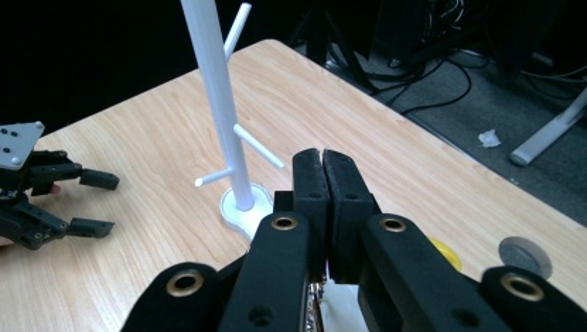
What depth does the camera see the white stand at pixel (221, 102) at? 23.2cm.
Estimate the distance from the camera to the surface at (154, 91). 51.9cm.
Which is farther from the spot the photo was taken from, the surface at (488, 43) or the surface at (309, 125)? The surface at (488, 43).
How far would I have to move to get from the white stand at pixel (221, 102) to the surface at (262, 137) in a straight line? 21.1cm.
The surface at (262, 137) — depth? 44.2cm.
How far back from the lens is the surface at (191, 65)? 125.6cm.
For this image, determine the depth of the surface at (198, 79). 53.5cm.
